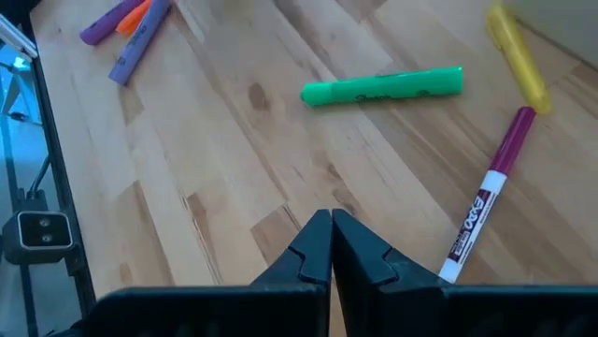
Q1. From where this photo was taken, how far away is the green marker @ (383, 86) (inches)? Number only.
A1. 8.9

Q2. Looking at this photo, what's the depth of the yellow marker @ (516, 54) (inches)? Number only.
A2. 8.0

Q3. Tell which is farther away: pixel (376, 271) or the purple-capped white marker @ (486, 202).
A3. purple-capped white marker @ (486, 202)

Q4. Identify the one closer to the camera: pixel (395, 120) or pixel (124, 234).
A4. pixel (395, 120)

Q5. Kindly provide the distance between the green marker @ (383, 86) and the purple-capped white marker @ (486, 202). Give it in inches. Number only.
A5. 4.2

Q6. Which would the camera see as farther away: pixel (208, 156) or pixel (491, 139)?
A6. pixel (208, 156)

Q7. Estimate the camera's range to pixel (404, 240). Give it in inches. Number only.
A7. 8.3

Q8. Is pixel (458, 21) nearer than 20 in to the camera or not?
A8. Yes.

